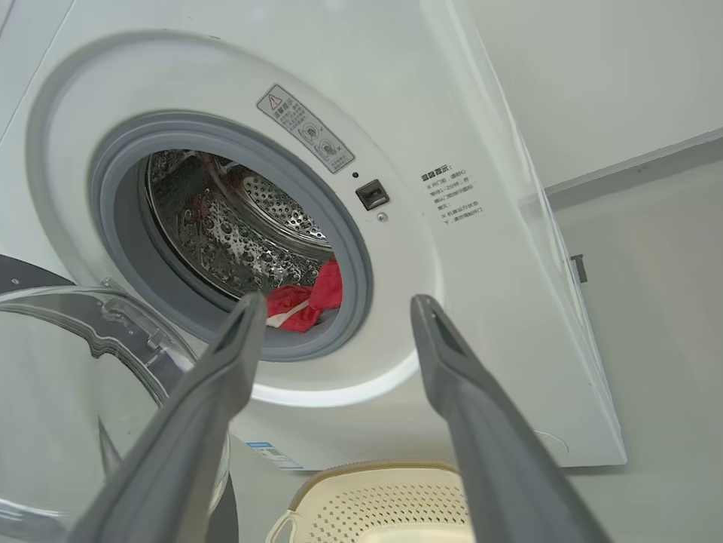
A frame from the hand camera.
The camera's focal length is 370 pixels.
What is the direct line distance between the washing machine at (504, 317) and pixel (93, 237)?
0.443m
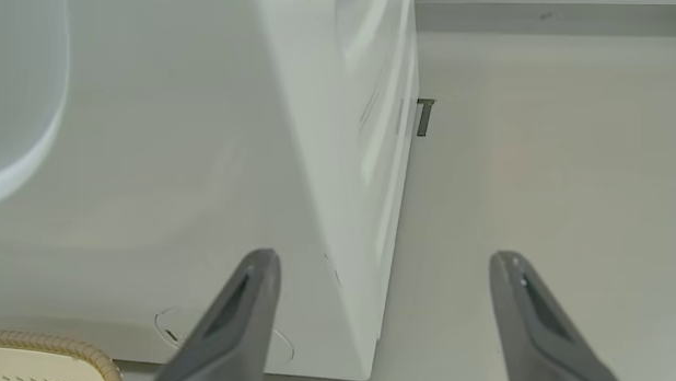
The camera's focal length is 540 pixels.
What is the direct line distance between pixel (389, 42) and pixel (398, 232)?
0.198m
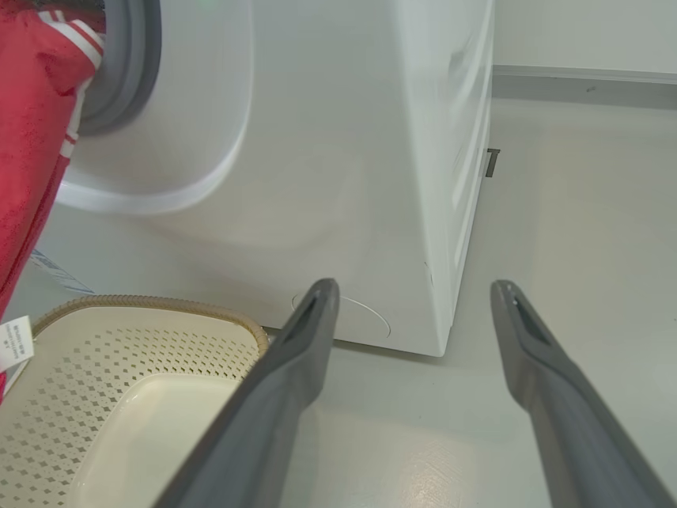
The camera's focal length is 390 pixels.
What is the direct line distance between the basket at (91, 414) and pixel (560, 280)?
0.571m
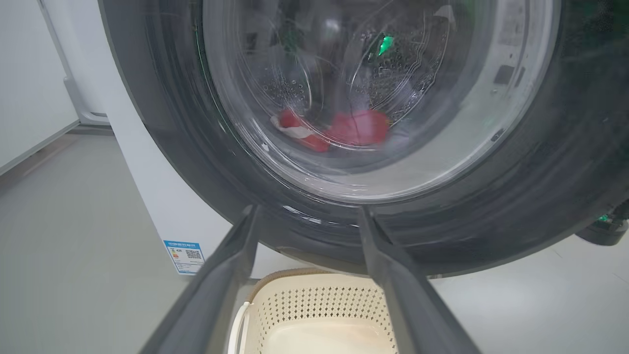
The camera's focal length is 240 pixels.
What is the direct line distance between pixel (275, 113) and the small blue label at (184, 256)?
0.311m
